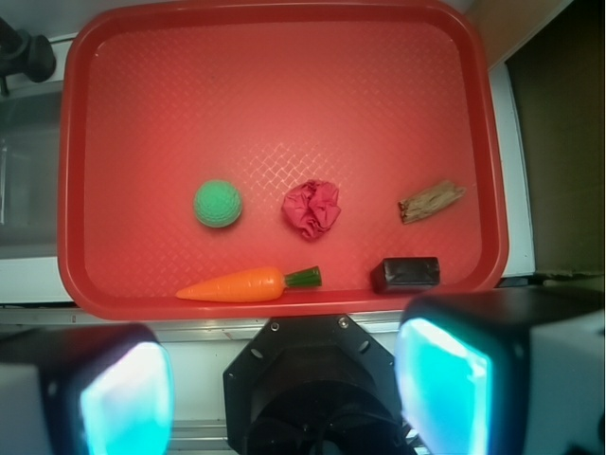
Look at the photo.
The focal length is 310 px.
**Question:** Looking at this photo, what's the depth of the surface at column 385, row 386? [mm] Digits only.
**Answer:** 253

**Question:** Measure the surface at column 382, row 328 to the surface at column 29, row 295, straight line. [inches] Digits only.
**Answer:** 13

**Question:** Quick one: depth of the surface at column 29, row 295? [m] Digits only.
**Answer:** 0.28

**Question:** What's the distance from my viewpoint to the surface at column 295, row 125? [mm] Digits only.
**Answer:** 288

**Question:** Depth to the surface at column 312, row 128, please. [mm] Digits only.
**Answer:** 288

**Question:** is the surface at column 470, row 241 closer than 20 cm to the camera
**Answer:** No

